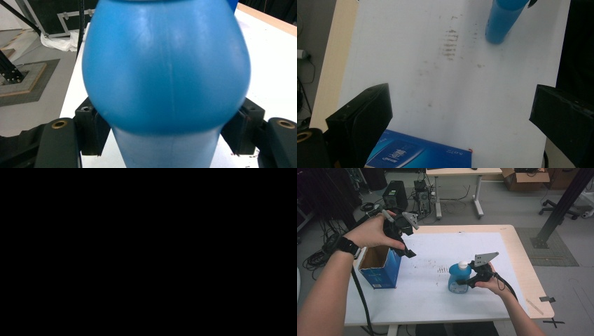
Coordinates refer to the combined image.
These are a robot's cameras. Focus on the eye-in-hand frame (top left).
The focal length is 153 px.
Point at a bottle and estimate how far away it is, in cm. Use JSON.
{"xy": [167, 70], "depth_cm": 4.6}
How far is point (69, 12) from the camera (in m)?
1.616
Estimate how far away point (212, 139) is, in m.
0.066
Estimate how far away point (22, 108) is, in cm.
114.5
